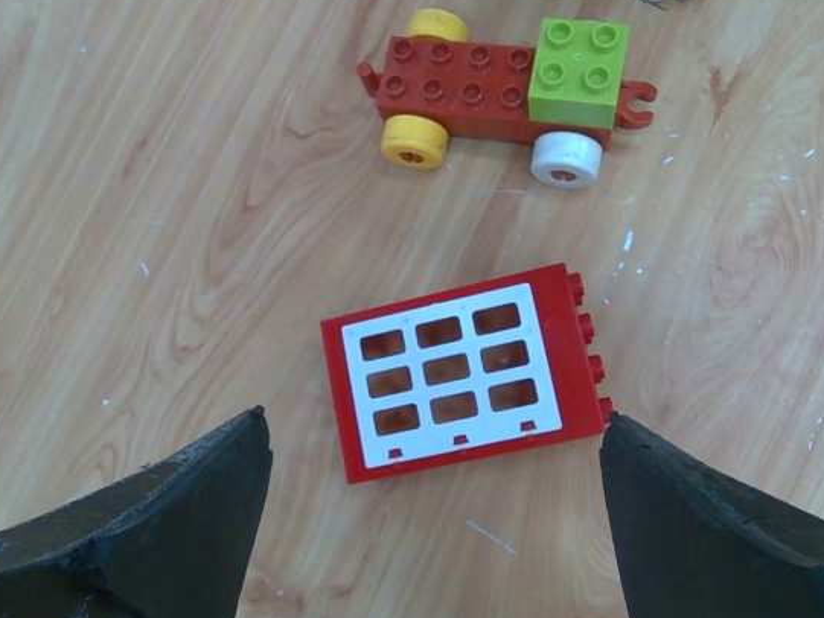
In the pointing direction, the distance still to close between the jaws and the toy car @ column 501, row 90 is 0.16 m.
